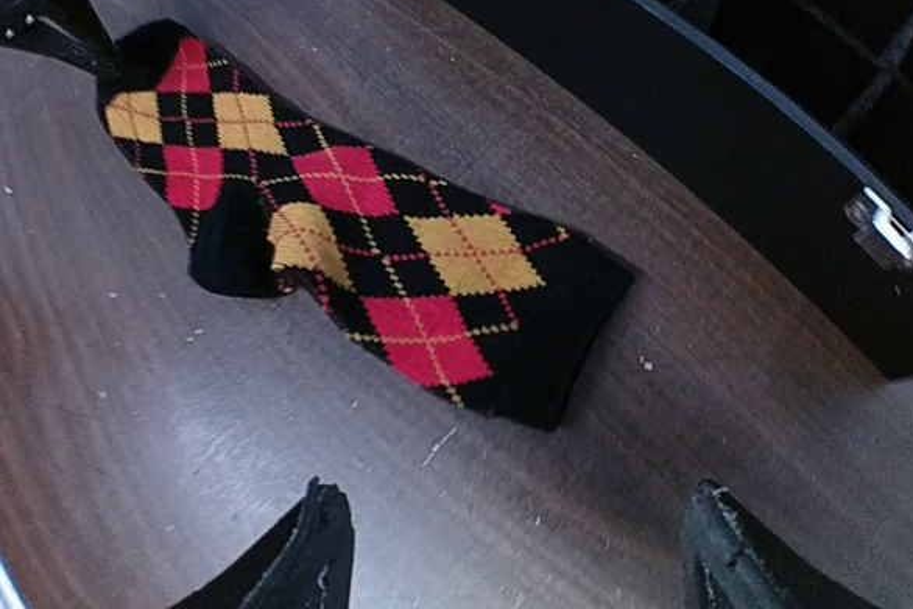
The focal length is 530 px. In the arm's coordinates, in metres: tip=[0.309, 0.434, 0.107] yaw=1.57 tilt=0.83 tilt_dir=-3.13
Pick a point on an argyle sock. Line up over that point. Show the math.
Argyle sock: pixel (479, 296)
Going straight down, the gripper lands at: (521, 486)
Offset right in the image ≈ -0.014 m
Offset up in the image ≈ 0.070 m
Image right, in the arm's axes = (cos(yaw), sin(yaw)) = (cos(1.57), sin(1.57)) = (0.001, 1.000)
Image up, in the arm's axes = (-sin(yaw), cos(yaw)) = (-1.000, 0.001)
Move = offset right × image right + offset up × image up = -0.014 × (0.001, 1.000) + 0.070 × (-1.000, 0.001) = (-0.070, -0.014) m
New position = tip + move = (0.309, 0.434) + (-0.070, -0.014) = (0.239, 0.420) m
Length of the move = √((-0.070)² + (-0.014)²) = 0.071 m
Lined up to begin with (within 0.02 m)? 0.071 ≥ 0.02, so no
